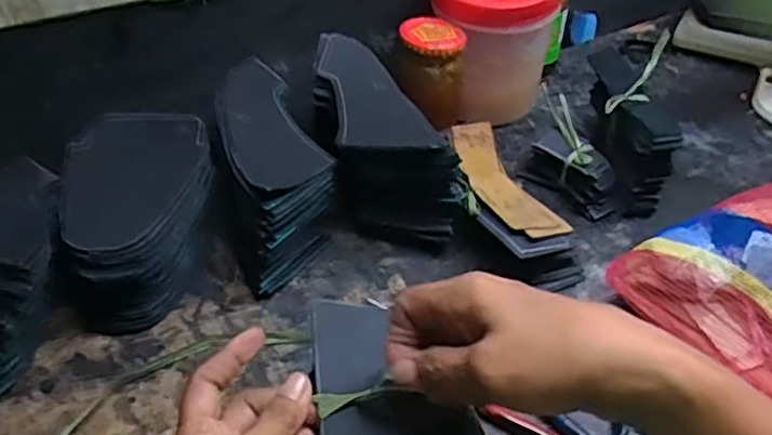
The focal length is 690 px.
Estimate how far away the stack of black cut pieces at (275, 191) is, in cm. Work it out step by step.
Edge pixels: (250, 56), (285, 285)
Physical size ≈ 19.1 cm
Size in pixels = √((285 - 250)² + (285 - 56)²) = 232 px
Distance from the camera = focal length · physical size / size in pixels = 690 · 19.1 / 232 = 56.8 cm
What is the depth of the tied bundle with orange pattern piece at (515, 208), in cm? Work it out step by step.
Edge pixels: (450, 129), (576, 285)
Physical size ≈ 16.6 cm
Size in pixels = √((576 - 450)² + (285 - 129)²) = 201 px
Distance from the camera = focal length · physical size / size in pixels = 690 · 16.6 / 201 = 57.0 cm
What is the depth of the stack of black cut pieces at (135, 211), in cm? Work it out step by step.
Edge pixels: (135, 113), (135, 332)
Physical size ≈ 16.8 cm
Size in pixels = 332 - 113 = 219 px
Distance from the camera = focal length · physical size / size in pixels = 690 · 16.8 / 219 = 52.9 cm
